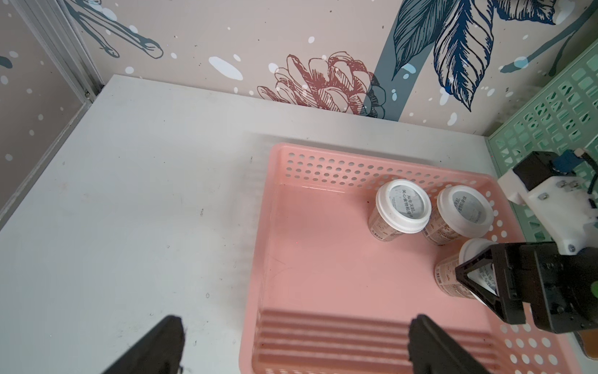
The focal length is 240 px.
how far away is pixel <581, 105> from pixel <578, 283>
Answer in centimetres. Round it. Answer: 33 cm
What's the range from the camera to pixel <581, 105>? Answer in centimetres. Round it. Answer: 36 cm
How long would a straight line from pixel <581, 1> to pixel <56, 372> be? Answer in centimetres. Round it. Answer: 81 cm
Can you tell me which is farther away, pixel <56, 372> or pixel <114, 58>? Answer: pixel <114, 58>
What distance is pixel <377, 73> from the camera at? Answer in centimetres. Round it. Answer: 46 cm
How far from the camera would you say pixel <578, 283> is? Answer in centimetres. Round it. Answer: 19 cm
